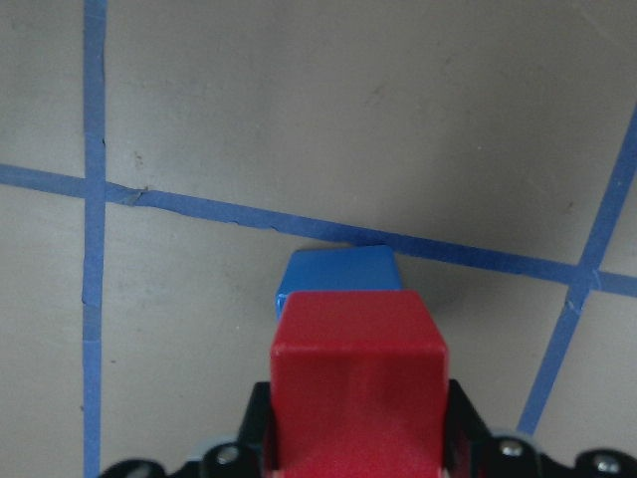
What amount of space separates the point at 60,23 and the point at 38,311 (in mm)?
145

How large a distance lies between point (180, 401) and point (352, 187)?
0.155 metres

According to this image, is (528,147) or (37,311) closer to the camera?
(528,147)

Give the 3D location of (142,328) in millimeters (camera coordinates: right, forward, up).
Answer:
(-96, 244, -49)

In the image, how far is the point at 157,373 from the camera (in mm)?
252

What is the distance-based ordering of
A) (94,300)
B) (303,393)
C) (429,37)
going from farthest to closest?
1. (94,300)
2. (429,37)
3. (303,393)

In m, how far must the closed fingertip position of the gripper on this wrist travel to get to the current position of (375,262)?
0.064

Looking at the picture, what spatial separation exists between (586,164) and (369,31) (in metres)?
0.112

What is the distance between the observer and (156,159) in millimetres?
215

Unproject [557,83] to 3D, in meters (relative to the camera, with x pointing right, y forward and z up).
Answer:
(0.099, 0.194, 0.065)

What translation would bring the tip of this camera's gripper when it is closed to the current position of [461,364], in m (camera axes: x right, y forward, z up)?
(0.060, 0.079, -0.007)

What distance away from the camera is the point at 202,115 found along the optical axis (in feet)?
0.681

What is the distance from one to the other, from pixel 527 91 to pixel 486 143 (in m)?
0.027

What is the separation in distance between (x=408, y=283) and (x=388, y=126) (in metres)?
0.076

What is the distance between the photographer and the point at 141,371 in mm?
253

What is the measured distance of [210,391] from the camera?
10.00 inches

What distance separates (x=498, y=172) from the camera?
207 millimetres

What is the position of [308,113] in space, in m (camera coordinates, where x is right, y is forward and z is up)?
(-0.007, 0.204, 0.055)

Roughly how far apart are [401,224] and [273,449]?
4.67 inches

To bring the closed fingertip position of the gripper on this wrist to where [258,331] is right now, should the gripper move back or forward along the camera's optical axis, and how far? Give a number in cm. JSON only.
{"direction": "forward", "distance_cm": 8.1}

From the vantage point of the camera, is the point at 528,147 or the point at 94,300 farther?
the point at 94,300

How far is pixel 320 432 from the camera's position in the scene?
5.15 inches

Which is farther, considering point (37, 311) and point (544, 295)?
point (37, 311)

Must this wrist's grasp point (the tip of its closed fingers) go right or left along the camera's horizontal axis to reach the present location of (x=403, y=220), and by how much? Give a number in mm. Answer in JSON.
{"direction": "right", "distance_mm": 26}

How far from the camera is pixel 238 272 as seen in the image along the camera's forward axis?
23.1cm

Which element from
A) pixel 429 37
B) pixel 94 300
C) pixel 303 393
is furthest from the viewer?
pixel 94 300

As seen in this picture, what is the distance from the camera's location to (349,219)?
0.716 feet
